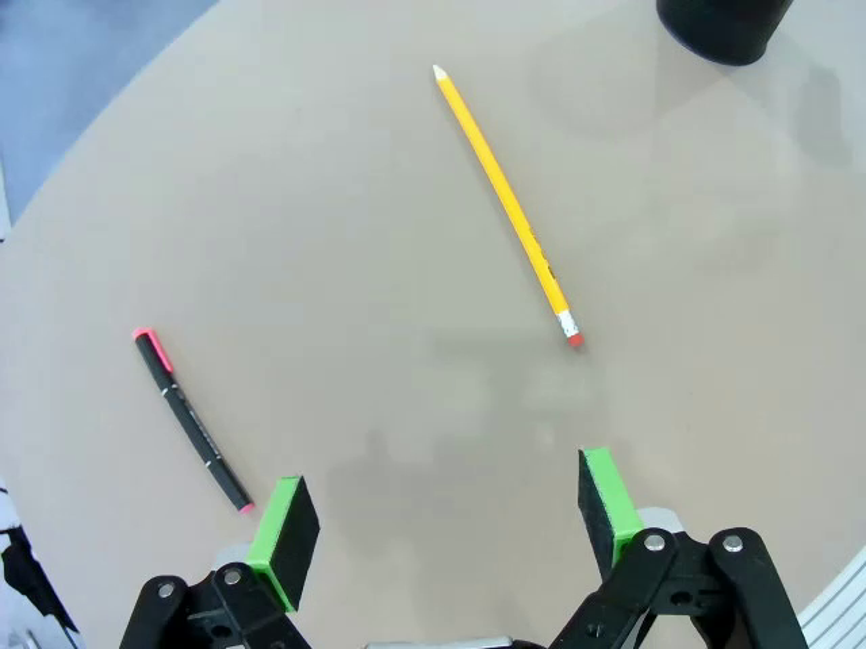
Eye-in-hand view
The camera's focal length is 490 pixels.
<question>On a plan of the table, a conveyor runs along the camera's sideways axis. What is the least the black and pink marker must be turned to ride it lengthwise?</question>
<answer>52 degrees</answer>
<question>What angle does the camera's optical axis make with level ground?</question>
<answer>78 degrees</answer>
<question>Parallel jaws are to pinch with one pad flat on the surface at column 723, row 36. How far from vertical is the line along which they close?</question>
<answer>89 degrees</answer>
